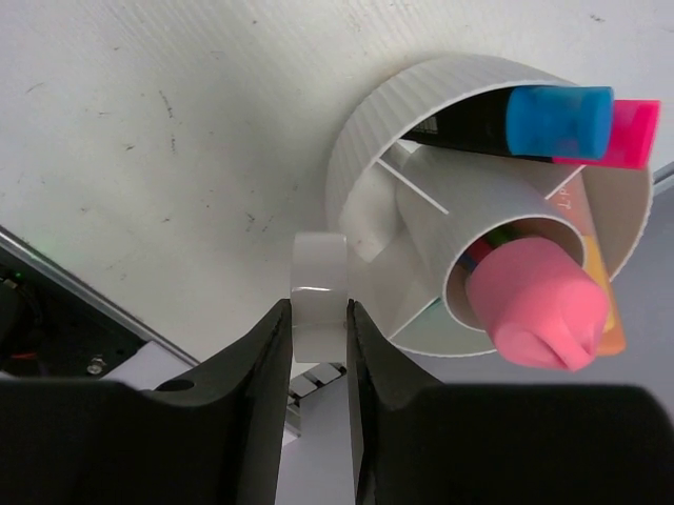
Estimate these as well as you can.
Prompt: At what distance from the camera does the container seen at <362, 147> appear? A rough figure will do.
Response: ~7 inches

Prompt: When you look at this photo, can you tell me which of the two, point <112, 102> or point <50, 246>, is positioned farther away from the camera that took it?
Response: Point <50, 246>

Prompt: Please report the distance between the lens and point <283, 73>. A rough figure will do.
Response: ~9 inches

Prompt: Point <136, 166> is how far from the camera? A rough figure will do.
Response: ~10 inches

